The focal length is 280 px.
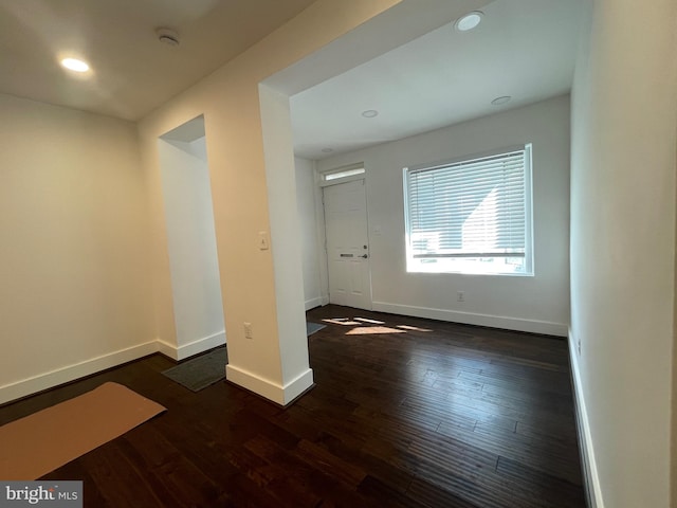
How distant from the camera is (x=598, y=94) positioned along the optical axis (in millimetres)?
1200

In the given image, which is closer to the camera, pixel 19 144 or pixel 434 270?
pixel 19 144

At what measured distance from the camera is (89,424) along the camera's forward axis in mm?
1978

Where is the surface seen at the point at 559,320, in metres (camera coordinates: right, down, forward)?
(2.38, 0.71, 2.97)

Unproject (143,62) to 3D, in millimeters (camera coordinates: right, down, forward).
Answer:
(-1422, -1391, 2006)

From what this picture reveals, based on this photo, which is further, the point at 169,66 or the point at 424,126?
the point at 424,126

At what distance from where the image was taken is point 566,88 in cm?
261

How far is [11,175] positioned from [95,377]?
6.40 feet

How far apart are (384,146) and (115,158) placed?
10.7 ft

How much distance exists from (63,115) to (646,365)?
4110mm

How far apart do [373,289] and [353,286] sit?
419mm

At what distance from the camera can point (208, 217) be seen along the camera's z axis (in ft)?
10.5

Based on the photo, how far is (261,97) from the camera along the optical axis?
1.93m

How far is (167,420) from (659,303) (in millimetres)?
2598

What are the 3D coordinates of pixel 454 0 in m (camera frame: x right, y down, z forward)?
(0.53, -1.16, 1.26)

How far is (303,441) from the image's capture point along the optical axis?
5.59 feet

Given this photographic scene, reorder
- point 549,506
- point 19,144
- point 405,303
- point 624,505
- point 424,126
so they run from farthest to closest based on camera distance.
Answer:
1. point 405,303
2. point 424,126
3. point 19,144
4. point 549,506
5. point 624,505

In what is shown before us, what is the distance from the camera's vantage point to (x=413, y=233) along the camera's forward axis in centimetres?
396

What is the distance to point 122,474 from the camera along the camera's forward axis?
1.54 meters

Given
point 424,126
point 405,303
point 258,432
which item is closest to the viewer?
point 258,432

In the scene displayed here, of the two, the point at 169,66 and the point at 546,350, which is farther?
the point at 546,350

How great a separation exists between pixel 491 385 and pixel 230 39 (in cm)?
316

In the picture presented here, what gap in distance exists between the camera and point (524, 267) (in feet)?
10.5
